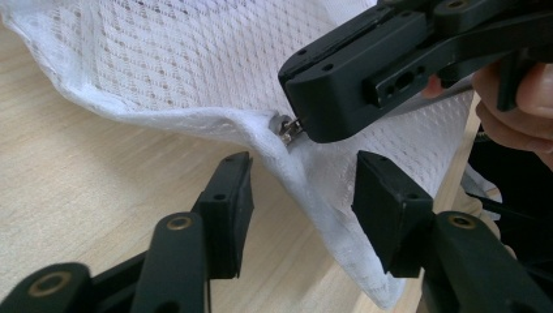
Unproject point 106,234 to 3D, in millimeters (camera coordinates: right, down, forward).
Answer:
(-65, 29, 107)

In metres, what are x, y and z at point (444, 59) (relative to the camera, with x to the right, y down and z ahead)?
(0.049, -0.029, 0.082)

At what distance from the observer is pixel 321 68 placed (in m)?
0.079

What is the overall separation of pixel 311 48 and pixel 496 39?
0.169 feet

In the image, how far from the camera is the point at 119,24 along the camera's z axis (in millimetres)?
126

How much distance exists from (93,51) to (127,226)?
7.2cm

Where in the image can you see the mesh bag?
(162, 59)

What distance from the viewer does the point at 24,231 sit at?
0.313 ft

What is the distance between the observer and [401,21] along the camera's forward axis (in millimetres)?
80

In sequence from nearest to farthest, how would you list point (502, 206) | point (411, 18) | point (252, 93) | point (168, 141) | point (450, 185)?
1. point (411, 18)
2. point (168, 141)
3. point (252, 93)
4. point (450, 185)
5. point (502, 206)

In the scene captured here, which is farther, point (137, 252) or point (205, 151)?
point (205, 151)

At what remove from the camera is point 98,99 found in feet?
0.361

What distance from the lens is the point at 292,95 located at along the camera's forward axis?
82 mm

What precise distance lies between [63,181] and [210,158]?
0.059m

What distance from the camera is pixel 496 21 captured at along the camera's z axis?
7.8cm

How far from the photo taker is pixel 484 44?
80mm

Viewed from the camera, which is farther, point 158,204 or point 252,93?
point 252,93
